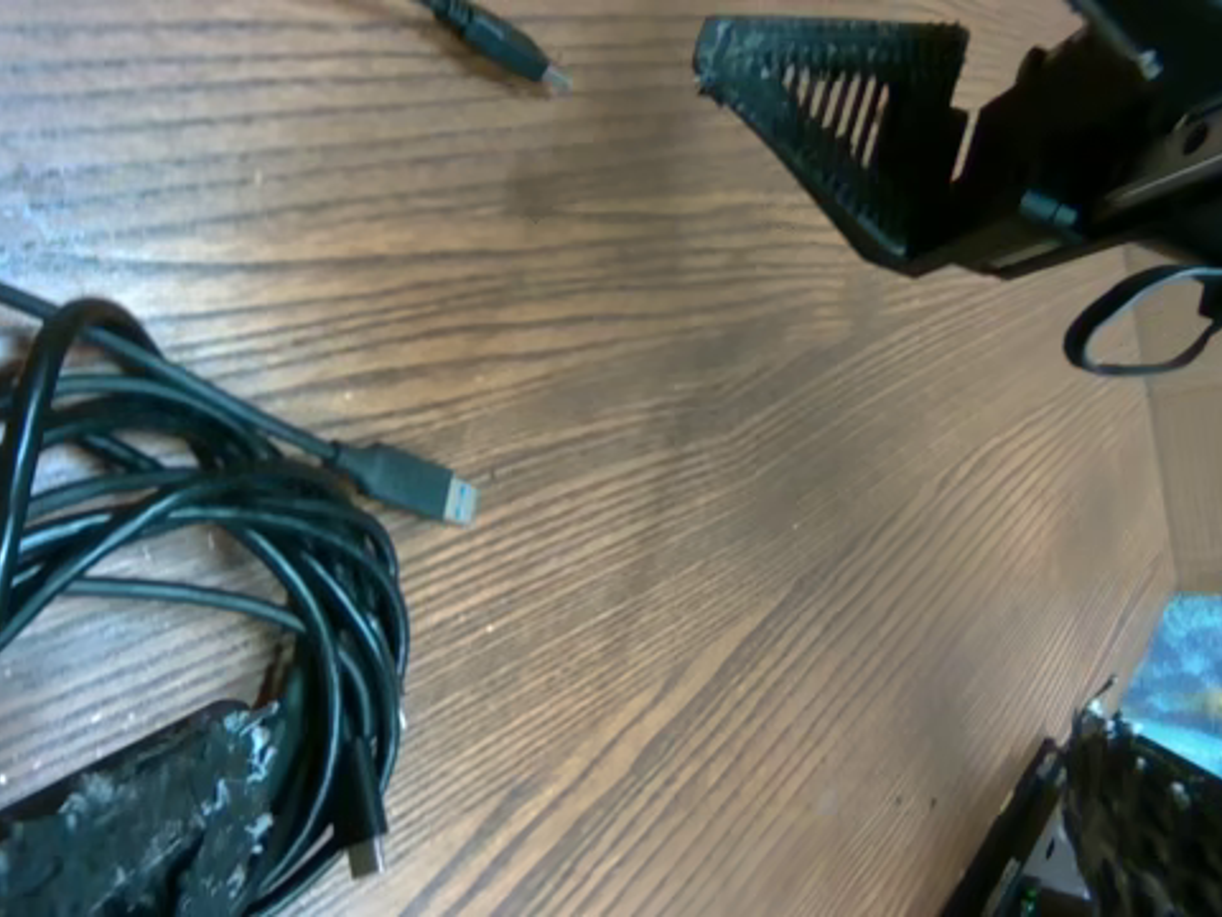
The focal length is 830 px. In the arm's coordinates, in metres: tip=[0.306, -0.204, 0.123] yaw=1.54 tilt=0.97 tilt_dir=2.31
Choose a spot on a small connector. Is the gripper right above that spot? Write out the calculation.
Small connector: at (395, 475)
Going straight down, the gripper lands at: (236, 667)
Offset right in the image: about 0.032 m
Offset up in the image: about 0.047 m
Image right, in the arm's axes = (cos(yaw), sin(yaw)) = (cos(1.54), sin(1.54)) = (0.031, 1.000)
Image up, in the arm's axes = (-sin(yaw), cos(yaw)) = (-1.000, 0.031)
Move = offset right * image right + offset up * image up = 0.032 * (0.031, 1.000) + 0.047 * (-1.000, 0.031) = (-0.046, 0.033) m
New position = tip + move = (0.306, -0.204) + (-0.046, 0.033) = (0.260, -0.171) m
Distance to move = sqrt((-0.046)^2 + 0.033^2) = 0.057 m
Lined up (within 0.02 m)? 0.057 >= 0.02, so no
